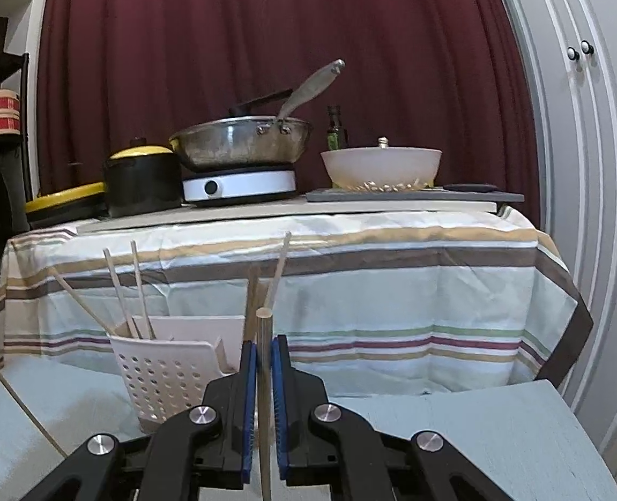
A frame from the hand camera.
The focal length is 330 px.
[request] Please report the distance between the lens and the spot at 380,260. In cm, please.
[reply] 47.1cm
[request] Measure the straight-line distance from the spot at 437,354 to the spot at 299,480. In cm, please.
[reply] 48.6cm
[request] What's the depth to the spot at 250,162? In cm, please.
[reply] 61.3cm
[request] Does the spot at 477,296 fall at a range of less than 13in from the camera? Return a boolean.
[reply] false
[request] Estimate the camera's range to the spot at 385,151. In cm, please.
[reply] 50.6cm
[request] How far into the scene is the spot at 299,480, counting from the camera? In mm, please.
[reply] 65mm
